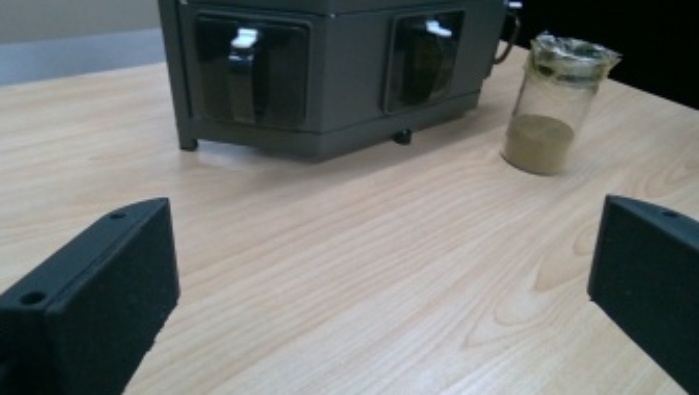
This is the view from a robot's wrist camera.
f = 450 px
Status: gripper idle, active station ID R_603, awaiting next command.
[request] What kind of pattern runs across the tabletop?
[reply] Light wood grain
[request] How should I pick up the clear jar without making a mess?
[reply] Grip it gently around its sides and keep it upright, since its crinkled covering may not seal tightly.
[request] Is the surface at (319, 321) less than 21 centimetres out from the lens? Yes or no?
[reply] No
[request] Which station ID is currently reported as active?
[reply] The active station ID is R_603.
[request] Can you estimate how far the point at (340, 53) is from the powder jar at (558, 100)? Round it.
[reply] 23 centimetres
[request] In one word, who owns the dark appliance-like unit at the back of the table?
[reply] Unknown; the photo can't tell.
